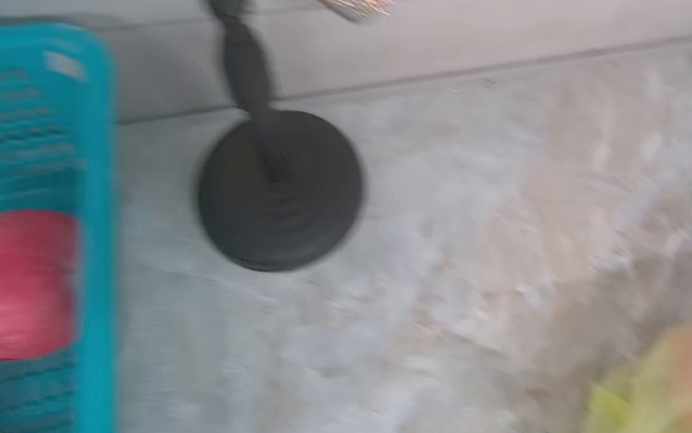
The range from the camera to the black round-based stand at (282, 187) is 0.382m.
The Euclidean distance from the black round-based stand at (282, 187) to pixel (602, 109) measures 0.258m.
The Euclidean distance from pixel (579, 357) to pixel (509, 291) measures 0.061m.
Out of pixel (602, 109) and pixel (103, 260), the one further from the camera is pixel (602, 109).
Looking at pixel (579, 357) and pixel (22, 162), what sits nearer the lens is pixel (579, 357).
Pixel (509, 291) is at a depth of 0.359m.
Between pixel (131, 6) and pixel (100, 262), the one more in the foreground is pixel (100, 262).
The distance from pixel (100, 262) to pixel (22, 162) is 0.152m.
